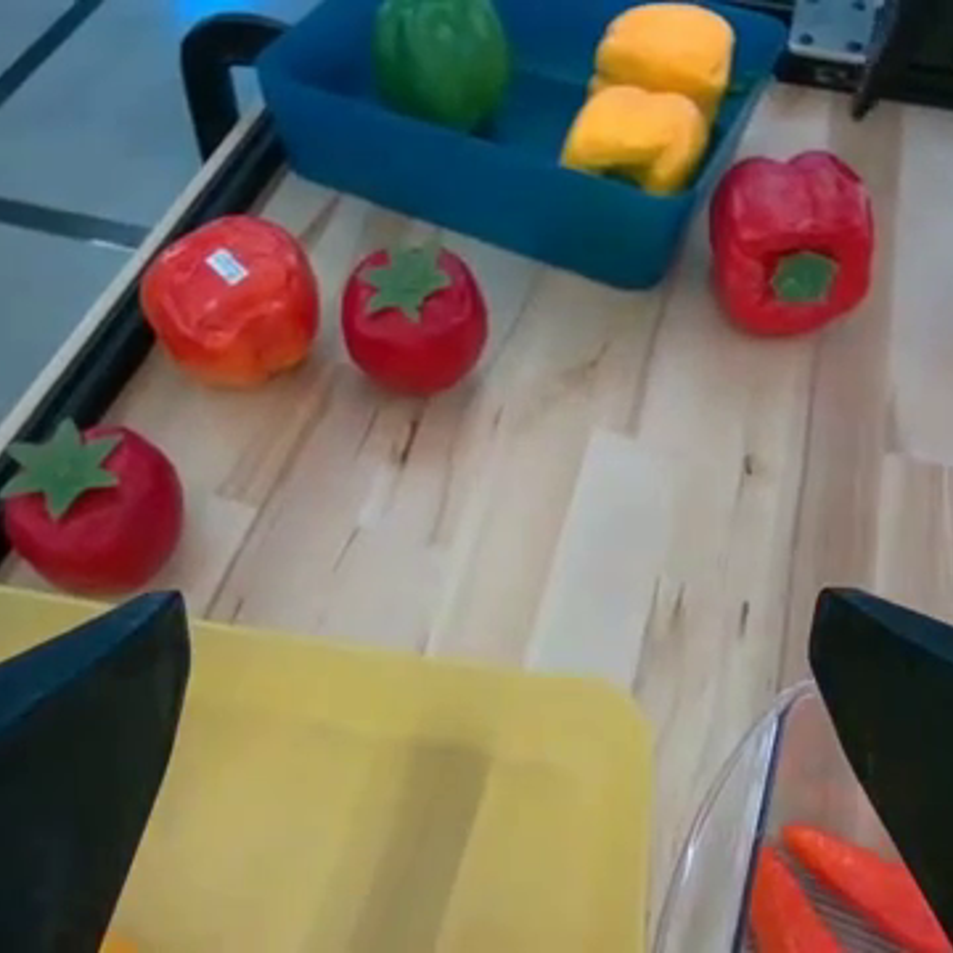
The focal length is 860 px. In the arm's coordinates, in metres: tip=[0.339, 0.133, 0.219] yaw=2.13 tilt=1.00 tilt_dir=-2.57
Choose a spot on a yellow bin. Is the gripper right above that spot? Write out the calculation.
Yellow bin: pixel (361, 769)
Spot straight below the gripper: (466, 946)
Error right in the picture ≈ -0.037 m
Error up in the picture ≈ 0.059 m
Picture right, in the arm's axes = (cos(yaw), sin(yaw)) = (cos(2.13), sin(2.13)) = (-0.531, 0.848)
Picture up, in the arm's axes = (-sin(yaw), cos(yaw)) = (-0.848, -0.531)
Move = error right × picture right + error up × picture up = -0.037 × (-0.531, 0.848) + 0.059 × (-0.848, -0.531) = (-0.030, -0.063) m
Target = tip + move = (0.339, 0.133) + (-0.030, -0.063) = (0.309, 0.070) m
Distance to move = √((-0.030)² + (-0.063)²) = 0.070 m
Lined up (within 0.02 m)? 0.070 ≥ 0.02, so no
